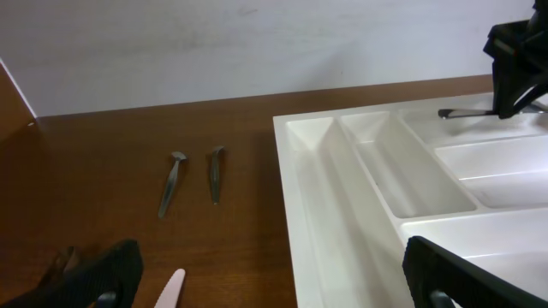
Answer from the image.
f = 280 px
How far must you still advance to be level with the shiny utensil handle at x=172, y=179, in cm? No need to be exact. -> 27 cm
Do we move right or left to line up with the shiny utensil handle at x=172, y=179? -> left
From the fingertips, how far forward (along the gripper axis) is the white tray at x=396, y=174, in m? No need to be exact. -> 0.25 m
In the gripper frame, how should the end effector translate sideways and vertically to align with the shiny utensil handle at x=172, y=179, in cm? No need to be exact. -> left: 15 cm; down: 13 cm
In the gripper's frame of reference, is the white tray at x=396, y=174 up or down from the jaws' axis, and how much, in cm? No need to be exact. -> down: 11 cm
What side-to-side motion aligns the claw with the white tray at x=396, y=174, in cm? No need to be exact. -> right: 16 cm
